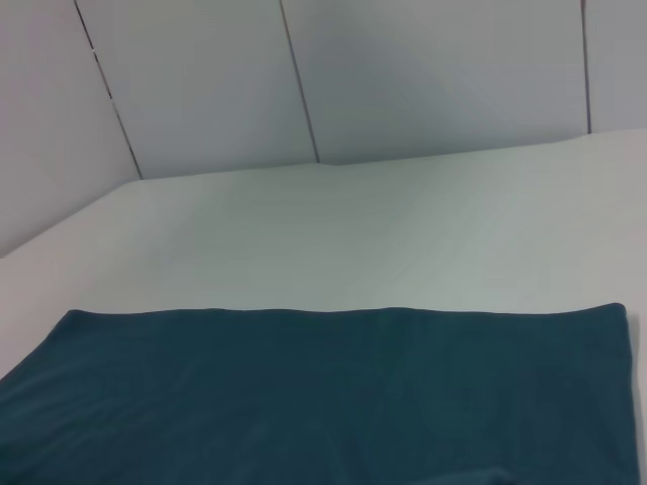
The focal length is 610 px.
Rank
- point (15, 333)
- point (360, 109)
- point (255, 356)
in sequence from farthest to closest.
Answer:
1. point (360, 109)
2. point (15, 333)
3. point (255, 356)

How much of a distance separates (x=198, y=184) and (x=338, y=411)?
68.1 centimetres

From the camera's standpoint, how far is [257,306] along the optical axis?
1.945ft

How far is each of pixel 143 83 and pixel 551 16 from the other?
660 mm

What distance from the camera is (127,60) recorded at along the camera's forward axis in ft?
3.423

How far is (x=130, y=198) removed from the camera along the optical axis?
104.4cm

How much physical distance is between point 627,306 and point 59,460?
0.432m

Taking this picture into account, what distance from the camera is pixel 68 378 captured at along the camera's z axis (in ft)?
1.795

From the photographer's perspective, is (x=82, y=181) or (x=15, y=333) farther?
(x=82, y=181)

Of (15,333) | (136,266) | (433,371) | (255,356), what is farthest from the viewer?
(136,266)

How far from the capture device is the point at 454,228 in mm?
651

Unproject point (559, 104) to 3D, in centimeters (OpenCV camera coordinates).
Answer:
(29.9, -18.2, 80.2)

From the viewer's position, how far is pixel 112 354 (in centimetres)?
56.8

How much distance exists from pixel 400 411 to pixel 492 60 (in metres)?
0.555

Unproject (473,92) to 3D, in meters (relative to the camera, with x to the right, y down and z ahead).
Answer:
(0.195, -0.206, 0.833)

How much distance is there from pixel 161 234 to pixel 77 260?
0.115 m

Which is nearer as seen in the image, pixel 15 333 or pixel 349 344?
pixel 349 344

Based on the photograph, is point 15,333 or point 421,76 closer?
point 15,333

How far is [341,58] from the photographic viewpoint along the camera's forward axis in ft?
2.892

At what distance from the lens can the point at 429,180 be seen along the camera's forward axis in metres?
0.803

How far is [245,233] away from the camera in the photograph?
778 millimetres

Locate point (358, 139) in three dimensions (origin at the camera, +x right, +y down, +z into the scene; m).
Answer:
(0.044, -0.160, 0.931)

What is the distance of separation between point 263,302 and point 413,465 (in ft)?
0.887
